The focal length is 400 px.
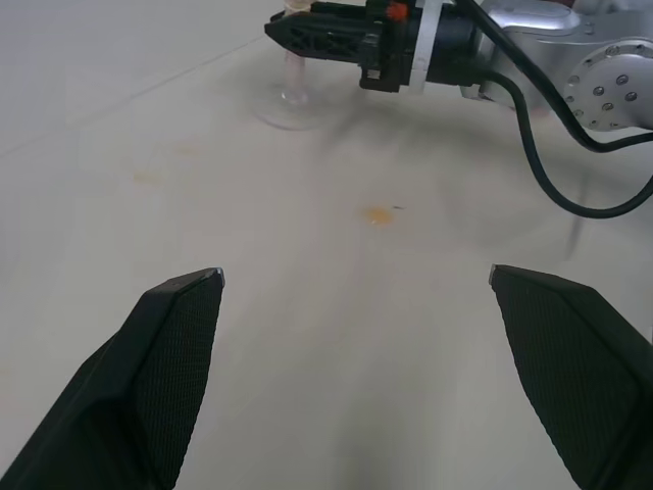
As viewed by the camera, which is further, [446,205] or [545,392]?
[446,205]

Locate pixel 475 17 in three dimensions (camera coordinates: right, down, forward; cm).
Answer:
(8.7, -13.8, 23.6)

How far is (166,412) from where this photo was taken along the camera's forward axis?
0.223 feet

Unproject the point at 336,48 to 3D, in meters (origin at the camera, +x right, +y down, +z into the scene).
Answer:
(0.005, -0.132, 0.262)

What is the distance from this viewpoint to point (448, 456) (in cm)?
15.9

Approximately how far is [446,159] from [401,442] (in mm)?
208

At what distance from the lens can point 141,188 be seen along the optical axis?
0.259 meters

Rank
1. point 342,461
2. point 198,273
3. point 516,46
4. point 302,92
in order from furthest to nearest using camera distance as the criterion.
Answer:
1. point 302,92
2. point 516,46
3. point 342,461
4. point 198,273

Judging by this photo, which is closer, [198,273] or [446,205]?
[198,273]

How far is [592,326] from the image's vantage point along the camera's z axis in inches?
2.67

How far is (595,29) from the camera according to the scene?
0.237 metres

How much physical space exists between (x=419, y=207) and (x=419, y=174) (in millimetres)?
35

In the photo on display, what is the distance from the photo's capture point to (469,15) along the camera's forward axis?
23.8 centimetres

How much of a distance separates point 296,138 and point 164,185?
10.4cm

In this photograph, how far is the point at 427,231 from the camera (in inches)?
9.97

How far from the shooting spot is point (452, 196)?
0.275m

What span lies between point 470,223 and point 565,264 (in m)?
0.060

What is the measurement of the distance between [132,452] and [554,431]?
74mm

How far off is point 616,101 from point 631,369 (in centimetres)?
24.6

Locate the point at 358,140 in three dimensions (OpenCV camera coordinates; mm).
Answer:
(23, -85, 311)

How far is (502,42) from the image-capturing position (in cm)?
23.5

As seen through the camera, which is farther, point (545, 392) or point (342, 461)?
point (342, 461)

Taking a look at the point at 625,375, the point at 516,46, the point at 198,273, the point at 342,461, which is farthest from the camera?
the point at 516,46
